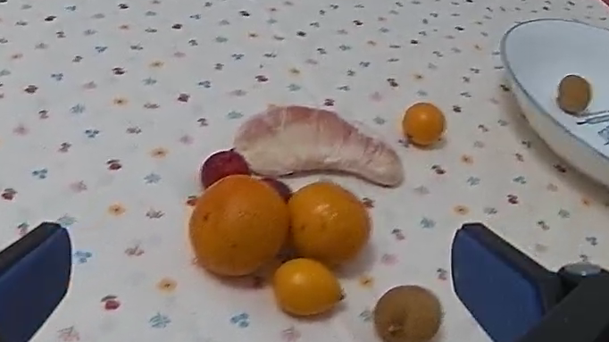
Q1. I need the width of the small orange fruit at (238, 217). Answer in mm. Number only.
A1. 43

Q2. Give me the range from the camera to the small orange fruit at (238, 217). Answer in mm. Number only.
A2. 267

